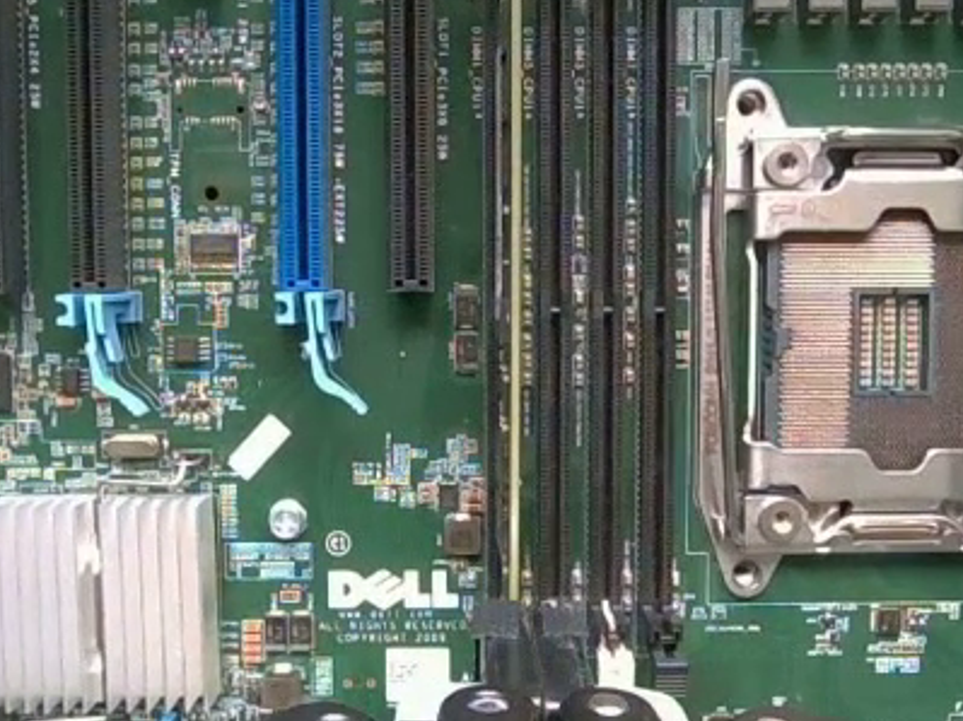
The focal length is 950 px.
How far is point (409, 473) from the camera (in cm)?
19.1
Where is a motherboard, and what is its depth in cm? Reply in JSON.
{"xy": [295, 548], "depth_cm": 19.2}
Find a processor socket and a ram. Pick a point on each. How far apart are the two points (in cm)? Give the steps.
Processor socket: pixel (894, 341), depth ≈ 18.7 cm
Ram: pixel (515, 235), depth ≈ 18.3 cm
Difference in the image plane ≈ 7.8 cm
Depth difference = 18.7 − 18.3 = 0.4 cm
Total distance = √(difference in the image plane² + depth difference²) = √(7.8² + 0.4²) = 7.8 cm
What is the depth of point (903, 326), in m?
0.19
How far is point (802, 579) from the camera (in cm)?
19.2
